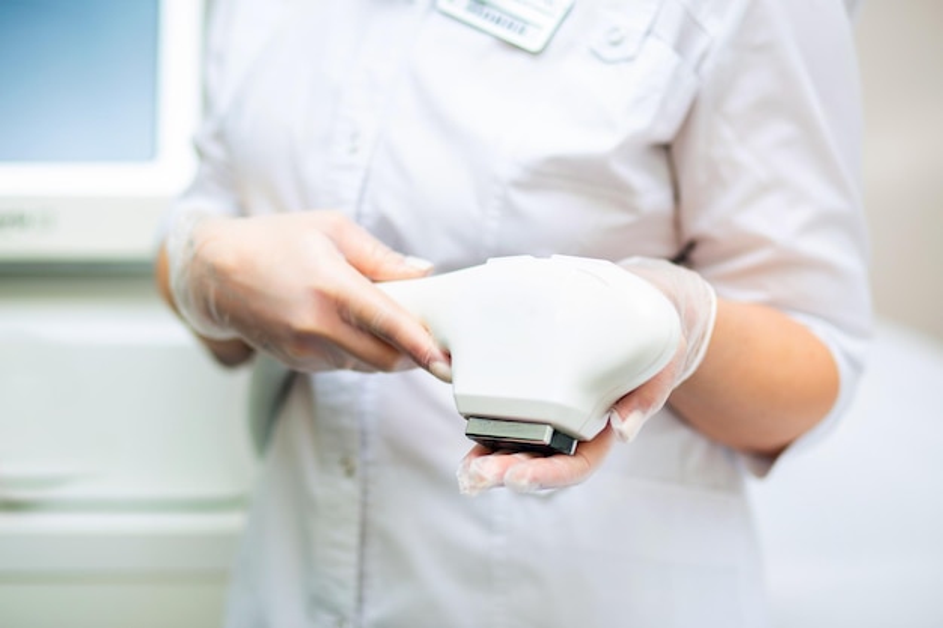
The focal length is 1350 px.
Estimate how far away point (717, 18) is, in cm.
85.3
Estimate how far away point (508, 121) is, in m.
0.874
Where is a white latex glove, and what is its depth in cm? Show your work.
Pixel: (299, 289)
Edges: (166, 244), (446, 356)
Size in pixels = √((446 − 166)² + (356 − 244)²) = 302 px
Real size ≈ 18.8 cm
Distance from the camera = focal length × real size ÷ size in pixels = 1350 × 18.8 ÷ 302 = 84.0 cm
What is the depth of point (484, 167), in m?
0.873
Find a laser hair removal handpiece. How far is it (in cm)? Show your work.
Pixel: (544, 344)
Edges: (381, 286), (674, 353)
Size in pixels = √((674 − 381)² + (353 − 286)²) = 301 px
Real size ≈ 15.2 cm
Distance from the camera = focal length × real size ÷ size in pixels = 1350 × 15.2 ÷ 301 = 68.2 cm
